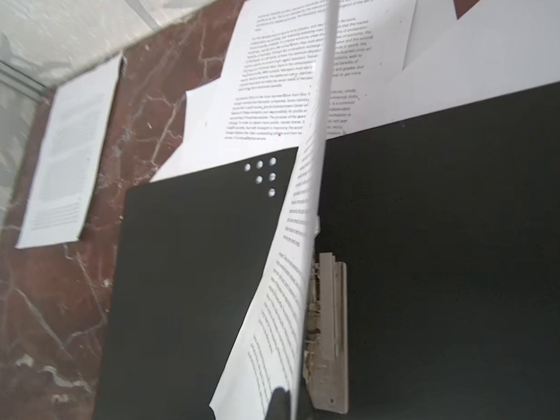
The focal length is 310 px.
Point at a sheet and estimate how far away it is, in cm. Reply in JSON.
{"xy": [67, 165], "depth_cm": 50.3}
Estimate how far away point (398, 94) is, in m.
0.25
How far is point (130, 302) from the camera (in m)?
0.35
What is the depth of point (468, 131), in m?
0.21
